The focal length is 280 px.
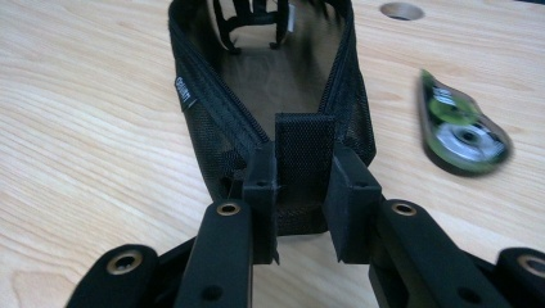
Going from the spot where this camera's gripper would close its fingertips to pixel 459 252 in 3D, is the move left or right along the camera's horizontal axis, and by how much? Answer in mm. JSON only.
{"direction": "right", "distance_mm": 30}

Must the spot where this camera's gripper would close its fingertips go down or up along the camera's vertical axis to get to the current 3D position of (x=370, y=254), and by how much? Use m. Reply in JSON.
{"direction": "down", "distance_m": 0.022}

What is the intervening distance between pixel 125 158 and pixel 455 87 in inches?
10.34

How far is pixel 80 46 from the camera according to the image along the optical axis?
0.922ft

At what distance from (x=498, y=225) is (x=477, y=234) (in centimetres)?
1.5

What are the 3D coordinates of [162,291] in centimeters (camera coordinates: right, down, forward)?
(-2.4, 3.1, 6.2)

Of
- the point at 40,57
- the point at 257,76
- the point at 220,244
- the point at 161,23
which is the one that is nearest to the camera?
the point at 220,244

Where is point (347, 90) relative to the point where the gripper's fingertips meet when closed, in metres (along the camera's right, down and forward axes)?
(0.023, -0.034, 0.007)

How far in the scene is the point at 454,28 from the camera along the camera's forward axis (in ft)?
0.974

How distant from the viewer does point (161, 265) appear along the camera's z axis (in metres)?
0.064

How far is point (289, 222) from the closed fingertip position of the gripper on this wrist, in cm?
2.7

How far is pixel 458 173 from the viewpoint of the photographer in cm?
17.6

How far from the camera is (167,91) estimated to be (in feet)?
0.761

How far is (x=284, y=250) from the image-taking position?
0.480 feet

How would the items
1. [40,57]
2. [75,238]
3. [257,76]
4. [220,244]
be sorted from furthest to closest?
[40,57] → [257,76] → [75,238] → [220,244]

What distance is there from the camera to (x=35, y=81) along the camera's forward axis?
0.243 metres

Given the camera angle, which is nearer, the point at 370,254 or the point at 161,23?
the point at 370,254

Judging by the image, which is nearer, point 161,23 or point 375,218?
point 375,218

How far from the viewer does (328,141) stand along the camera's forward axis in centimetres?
8.8

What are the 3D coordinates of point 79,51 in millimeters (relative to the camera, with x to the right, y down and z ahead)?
(-191, -101, 275)

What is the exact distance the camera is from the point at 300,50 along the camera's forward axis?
0.790ft

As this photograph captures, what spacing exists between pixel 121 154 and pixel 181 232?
0.077 metres

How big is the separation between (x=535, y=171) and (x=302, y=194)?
6.98 inches

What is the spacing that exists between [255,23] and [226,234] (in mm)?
235

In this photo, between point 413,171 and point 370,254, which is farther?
point 413,171

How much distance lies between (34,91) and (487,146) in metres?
0.344

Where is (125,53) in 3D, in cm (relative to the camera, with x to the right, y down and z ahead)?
(-14.4, -9.9, 27.2)
